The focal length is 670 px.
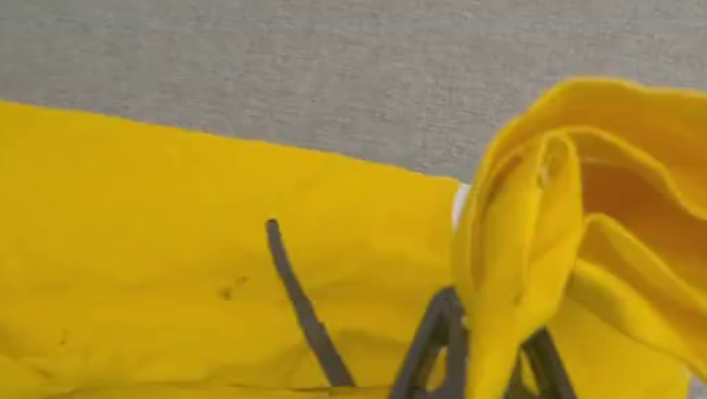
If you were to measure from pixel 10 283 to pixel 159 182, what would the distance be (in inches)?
2.03

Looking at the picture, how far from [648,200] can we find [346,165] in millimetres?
122

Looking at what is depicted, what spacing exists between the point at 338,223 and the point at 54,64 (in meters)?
0.12

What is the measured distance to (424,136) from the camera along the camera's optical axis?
0.777 feet

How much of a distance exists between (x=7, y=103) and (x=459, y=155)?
14.7 cm

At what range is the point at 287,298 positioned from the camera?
8.22 inches

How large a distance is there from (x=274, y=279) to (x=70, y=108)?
100 mm

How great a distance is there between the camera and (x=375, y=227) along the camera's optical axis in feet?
0.69

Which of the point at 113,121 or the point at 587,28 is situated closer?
the point at 113,121

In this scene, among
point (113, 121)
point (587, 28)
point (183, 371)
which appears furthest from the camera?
point (587, 28)

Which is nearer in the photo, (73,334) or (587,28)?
(73,334)

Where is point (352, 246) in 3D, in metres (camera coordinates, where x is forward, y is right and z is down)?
(0.209, 0.000, 0.015)

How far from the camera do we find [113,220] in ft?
0.70

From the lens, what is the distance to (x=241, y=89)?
249mm

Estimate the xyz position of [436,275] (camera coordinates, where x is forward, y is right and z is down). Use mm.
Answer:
(204, 26, 24)

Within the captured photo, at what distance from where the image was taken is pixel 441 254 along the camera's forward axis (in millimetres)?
206

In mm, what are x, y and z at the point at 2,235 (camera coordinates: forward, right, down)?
(214, -103, 11)

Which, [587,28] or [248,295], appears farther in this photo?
[587,28]

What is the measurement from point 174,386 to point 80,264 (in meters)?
0.05

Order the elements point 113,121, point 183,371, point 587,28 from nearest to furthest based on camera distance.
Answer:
point 183,371 < point 113,121 < point 587,28

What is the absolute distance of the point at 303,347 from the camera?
0.668 feet

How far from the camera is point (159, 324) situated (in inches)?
8.10

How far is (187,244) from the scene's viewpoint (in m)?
0.21
